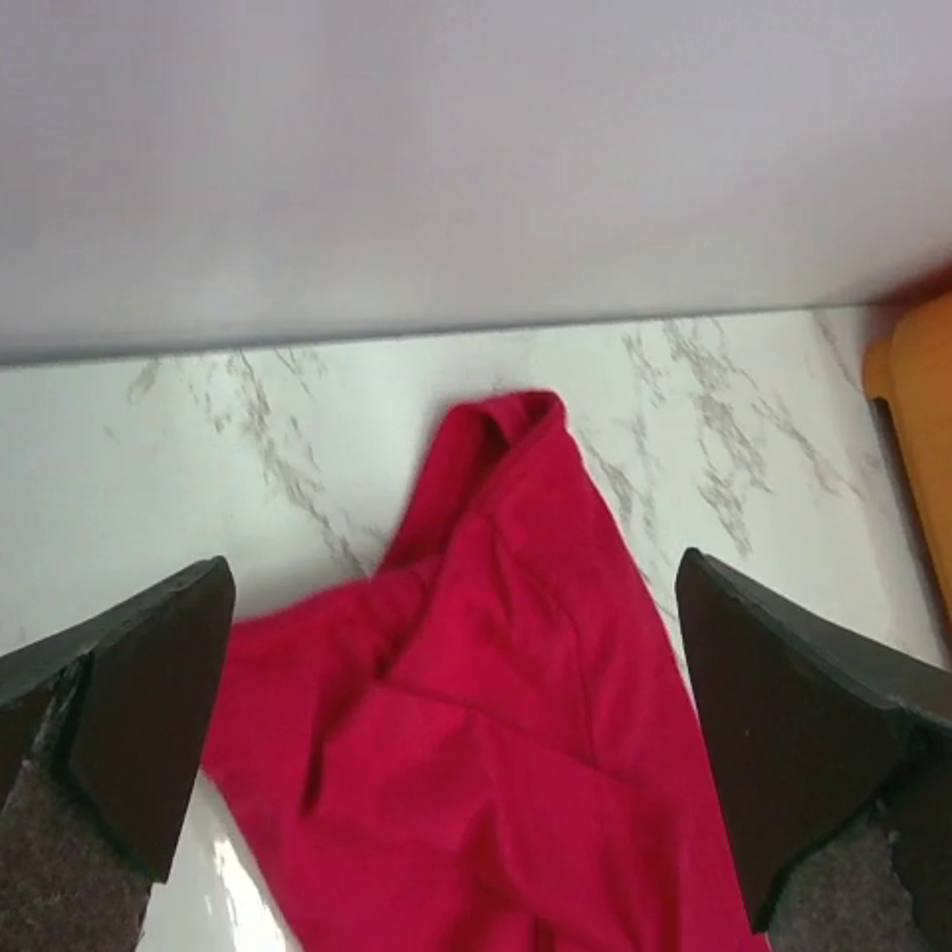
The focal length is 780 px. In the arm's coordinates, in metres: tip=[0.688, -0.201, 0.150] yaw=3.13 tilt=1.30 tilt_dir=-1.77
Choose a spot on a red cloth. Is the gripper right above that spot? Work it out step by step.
Red cloth: at (455, 758)
Where the gripper would land: (252, 651)
Gap right in the image ≈ 0.074 m
Gap up in the image ≈ -0.030 m
Image right, in the arm's axes = (cos(yaw), sin(yaw)) = (cos(3.13), sin(3.13)) = (-1.000, 0.012)
Image up, in the arm's axes = (-sin(yaw), cos(yaw)) = (-0.012, -1.000)
Move = gap right * image right + gap up * image up = 0.074 * (-1.000, 0.012) + (-0.030) * (-0.012, -1.000) = (-0.074, 0.031) m
New position = tip + move = (0.688, -0.201) + (-0.074, 0.031) = (0.614, -0.170) m
Distance to move = sqrt((-0.074)^2 + 0.031^2) = 0.080 m
Lined up (within 0.02 m)? 0.080 >= 0.02, so no
